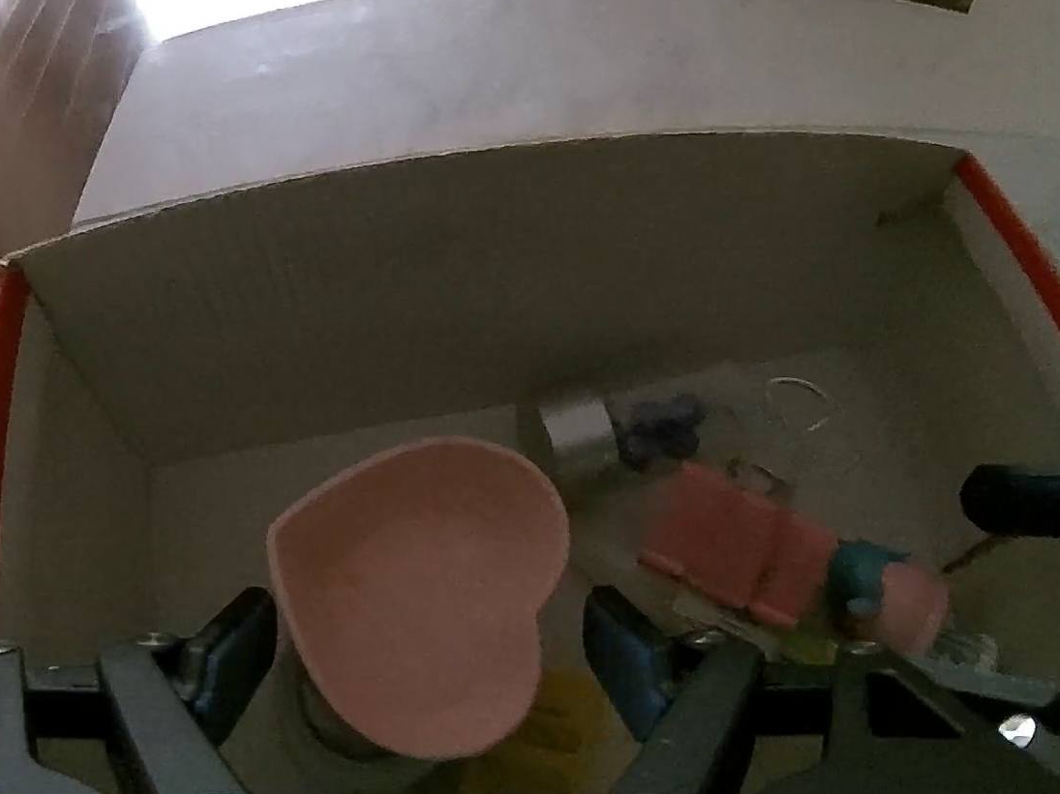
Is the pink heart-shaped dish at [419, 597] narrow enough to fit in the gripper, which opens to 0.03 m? no
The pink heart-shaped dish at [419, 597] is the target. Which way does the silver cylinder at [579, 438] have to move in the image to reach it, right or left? left
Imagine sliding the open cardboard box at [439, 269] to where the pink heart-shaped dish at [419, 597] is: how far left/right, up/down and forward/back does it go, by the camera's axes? 0.005 m left, 0.080 m down and 0.037 m back
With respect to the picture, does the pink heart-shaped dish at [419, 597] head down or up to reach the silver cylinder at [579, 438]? up
